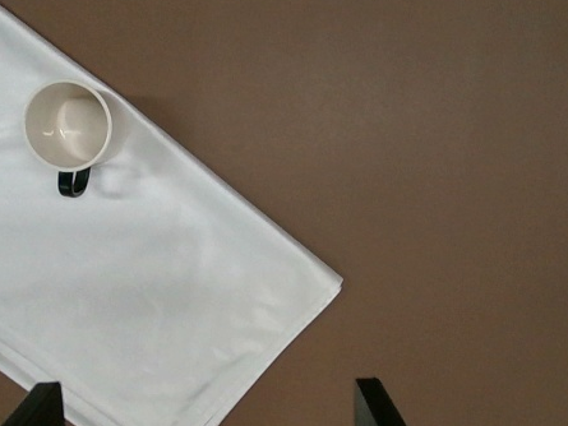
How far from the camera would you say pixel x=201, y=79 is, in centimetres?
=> About 57.5 centimetres
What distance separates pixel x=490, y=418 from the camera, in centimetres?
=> About 64.6 centimetres
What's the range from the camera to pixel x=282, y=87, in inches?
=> About 22.9 inches
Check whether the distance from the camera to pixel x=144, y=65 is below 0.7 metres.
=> Yes
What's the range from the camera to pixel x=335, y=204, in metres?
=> About 0.603 metres
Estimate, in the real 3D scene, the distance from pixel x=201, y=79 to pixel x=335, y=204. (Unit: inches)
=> About 8.6 inches
